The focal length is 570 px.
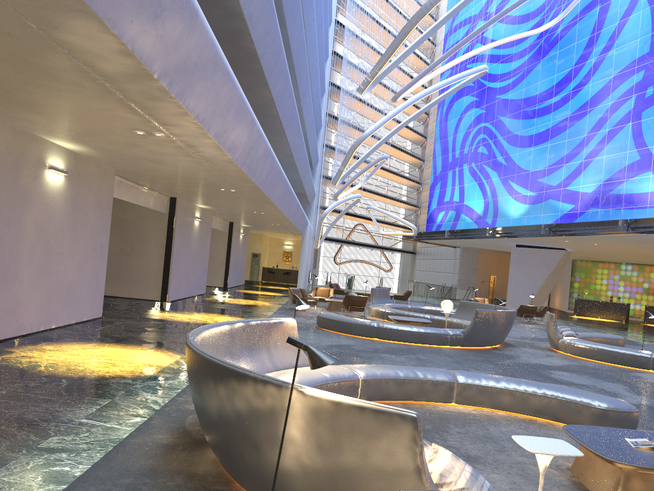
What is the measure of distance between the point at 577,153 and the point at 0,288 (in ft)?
89.6

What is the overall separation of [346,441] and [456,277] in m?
47.3

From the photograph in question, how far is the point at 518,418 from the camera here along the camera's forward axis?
7.21 m

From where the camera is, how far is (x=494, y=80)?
36802 millimetres

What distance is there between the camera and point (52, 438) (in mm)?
4929

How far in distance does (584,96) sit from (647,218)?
926cm

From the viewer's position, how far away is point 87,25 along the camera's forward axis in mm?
4543

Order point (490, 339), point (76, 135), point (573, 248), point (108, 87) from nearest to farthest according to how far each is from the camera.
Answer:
point (108, 87) → point (76, 135) → point (490, 339) → point (573, 248)

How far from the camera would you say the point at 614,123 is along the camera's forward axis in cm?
2650

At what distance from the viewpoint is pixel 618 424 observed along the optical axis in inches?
261

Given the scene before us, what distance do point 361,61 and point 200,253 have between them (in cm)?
3456

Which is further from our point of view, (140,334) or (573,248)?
(573,248)

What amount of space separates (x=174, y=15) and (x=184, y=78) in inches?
42.2

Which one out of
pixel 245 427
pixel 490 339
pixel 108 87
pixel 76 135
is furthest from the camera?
pixel 490 339

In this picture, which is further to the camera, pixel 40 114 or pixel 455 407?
pixel 40 114

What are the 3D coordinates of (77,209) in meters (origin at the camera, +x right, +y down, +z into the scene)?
(-5.02, -1.11, 11.39)

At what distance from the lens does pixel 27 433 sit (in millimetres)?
5001

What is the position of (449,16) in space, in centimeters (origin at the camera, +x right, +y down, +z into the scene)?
(482, -971, 2218)

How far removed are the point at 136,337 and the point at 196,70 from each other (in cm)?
591

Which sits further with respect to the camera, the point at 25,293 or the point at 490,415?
the point at 25,293

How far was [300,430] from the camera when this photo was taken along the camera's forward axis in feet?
11.0

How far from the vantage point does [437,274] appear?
54685mm

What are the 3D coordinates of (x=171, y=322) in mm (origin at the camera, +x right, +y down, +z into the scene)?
(-3706, 1373, 13488)
